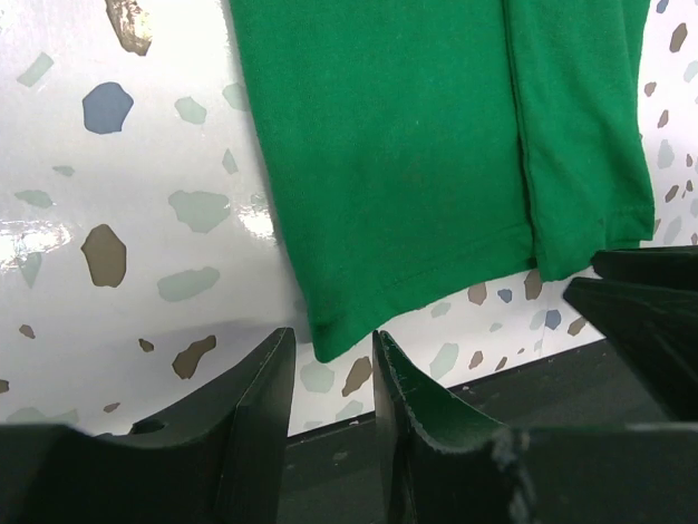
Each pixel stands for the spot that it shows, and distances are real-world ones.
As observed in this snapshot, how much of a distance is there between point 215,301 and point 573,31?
0.603 feet

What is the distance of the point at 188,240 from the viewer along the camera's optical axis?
0.149 metres

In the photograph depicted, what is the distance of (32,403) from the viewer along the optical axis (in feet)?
0.464

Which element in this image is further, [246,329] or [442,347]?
[442,347]

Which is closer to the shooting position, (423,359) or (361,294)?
(361,294)

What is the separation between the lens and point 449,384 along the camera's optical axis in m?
0.226

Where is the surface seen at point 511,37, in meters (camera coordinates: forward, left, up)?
(0.177, -0.067, 0.092)

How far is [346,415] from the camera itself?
20.1 centimetres

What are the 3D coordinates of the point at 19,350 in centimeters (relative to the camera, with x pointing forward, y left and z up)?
(13.6, 10.3, -2.8)

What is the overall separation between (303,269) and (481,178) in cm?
9.0

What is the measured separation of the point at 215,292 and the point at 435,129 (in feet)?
0.348

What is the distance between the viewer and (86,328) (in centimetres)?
14.2

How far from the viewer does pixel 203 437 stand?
0.063 metres

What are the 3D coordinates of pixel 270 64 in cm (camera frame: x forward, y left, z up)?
(14.1, 2.5, 6.4)

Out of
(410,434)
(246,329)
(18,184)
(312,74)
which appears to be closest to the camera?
(410,434)

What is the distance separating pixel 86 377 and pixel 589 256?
0.741ft

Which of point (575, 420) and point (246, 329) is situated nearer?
point (246, 329)

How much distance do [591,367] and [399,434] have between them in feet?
0.854

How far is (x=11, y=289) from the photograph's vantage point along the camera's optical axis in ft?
0.428

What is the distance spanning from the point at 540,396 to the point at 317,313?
0.566 ft

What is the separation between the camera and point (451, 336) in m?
0.217

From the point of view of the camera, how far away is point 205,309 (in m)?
0.159

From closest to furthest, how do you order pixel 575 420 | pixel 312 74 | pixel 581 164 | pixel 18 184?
pixel 18 184 → pixel 312 74 → pixel 581 164 → pixel 575 420
